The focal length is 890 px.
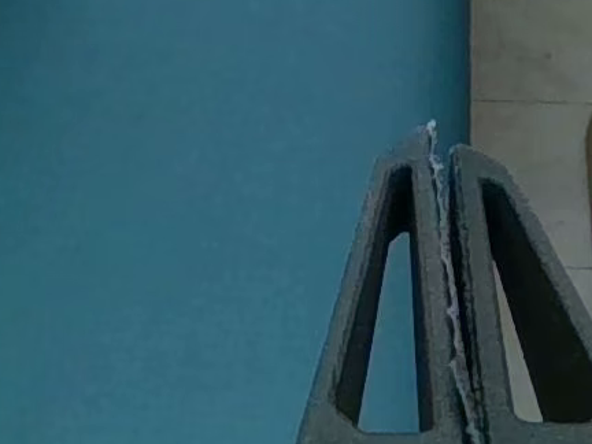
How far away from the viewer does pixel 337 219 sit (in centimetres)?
67.4

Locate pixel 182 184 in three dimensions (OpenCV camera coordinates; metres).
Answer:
(-0.089, -0.030, 0.711)

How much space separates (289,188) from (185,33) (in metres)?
0.225

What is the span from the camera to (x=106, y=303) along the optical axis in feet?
2.104

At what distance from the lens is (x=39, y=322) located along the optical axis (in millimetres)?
636

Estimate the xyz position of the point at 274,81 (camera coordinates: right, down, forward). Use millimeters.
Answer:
(-19, -122, 782)

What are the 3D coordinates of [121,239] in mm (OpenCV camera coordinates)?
(-130, 13, 678)

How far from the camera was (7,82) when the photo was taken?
31.94 inches

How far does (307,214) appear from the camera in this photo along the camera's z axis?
68.0cm

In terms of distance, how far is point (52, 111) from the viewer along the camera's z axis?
2.552 feet

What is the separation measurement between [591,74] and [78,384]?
1099mm

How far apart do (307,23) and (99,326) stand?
35.7 centimetres

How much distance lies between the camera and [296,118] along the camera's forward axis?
2.456 feet

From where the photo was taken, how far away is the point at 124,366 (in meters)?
0.606

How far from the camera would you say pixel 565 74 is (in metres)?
1.440
